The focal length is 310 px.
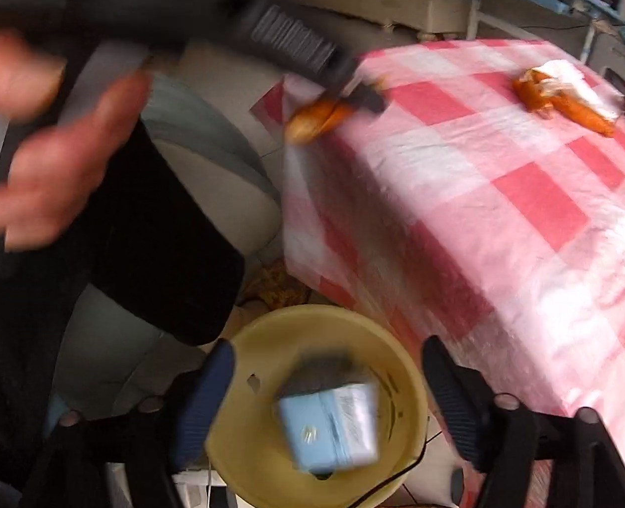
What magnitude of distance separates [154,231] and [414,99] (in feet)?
0.82

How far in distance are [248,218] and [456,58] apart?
405 millimetres

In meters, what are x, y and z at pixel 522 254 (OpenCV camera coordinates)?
(0.104, 0.000, 0.127)

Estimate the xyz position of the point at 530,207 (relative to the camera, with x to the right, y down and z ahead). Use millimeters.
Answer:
(124, -28, 142)

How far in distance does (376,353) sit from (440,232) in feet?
0.59

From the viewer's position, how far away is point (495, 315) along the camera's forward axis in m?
0.11

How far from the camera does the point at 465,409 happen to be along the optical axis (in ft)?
0.24

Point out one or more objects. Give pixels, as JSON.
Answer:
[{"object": "yellow bucket", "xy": [249, 453]}]

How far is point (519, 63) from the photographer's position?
252mm

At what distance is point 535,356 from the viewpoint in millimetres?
100

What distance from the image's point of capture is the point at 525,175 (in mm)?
156

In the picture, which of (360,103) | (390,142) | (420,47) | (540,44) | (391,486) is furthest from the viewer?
(540,44)

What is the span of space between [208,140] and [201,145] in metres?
0.03

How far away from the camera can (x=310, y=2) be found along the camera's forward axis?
1.75 meters

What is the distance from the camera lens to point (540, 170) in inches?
6.21

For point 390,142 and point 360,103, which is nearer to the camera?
point 360,103

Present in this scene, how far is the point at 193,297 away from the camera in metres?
0.32
